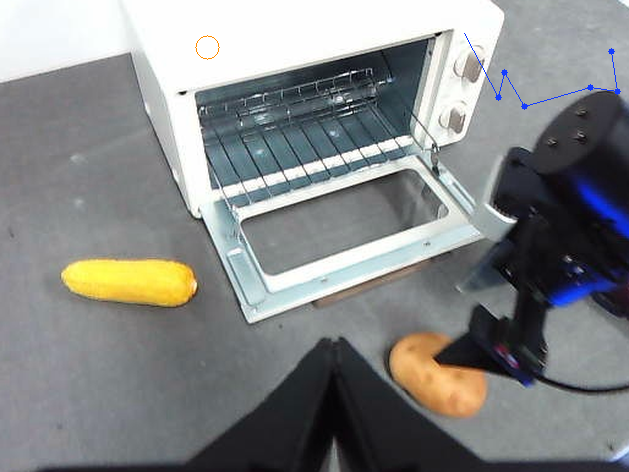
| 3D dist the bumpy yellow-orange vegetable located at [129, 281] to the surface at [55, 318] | 8.7 cm |
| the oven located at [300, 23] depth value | 53.6 cm |
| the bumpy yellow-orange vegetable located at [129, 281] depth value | 55.2 cm |
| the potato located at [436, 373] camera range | 50.5 cm |
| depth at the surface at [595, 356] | 56.0 cm |
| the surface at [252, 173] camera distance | 65.0 cm |
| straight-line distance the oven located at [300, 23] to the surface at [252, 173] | 18.2 cm |
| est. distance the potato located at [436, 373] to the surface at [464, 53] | 33.2 cm |
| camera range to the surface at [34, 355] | 54.2 cm |
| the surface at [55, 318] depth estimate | 56.6 cm |
